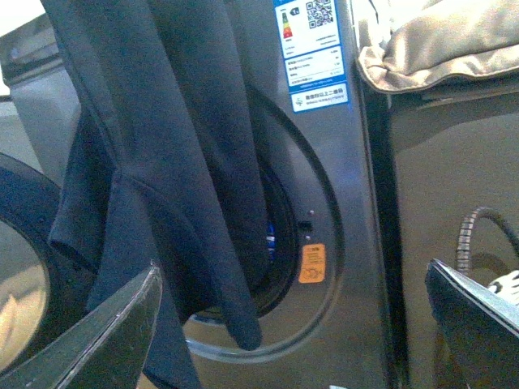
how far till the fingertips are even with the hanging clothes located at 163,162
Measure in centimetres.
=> The hanging clothes located at 163,162 is 22.0 centimetres ahead.
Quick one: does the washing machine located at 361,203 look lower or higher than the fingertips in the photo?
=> In the photo, the washing machine located at 361,203 appears higher than the fingertips.
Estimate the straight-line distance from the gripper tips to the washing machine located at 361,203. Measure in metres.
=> I estimate 0.311 metres.
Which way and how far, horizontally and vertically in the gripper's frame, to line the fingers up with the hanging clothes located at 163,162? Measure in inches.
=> To line the gripper up with the hanging clothes located at 163,162 in its own frame, it should move 4.1 inches to the left and 2.4 inches down.
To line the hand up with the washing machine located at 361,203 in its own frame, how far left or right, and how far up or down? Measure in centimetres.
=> You'd move 11.3 centimetres to the right and 13.1 centimetres down.
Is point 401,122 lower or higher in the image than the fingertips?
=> Point 401,122 is higher in the image.
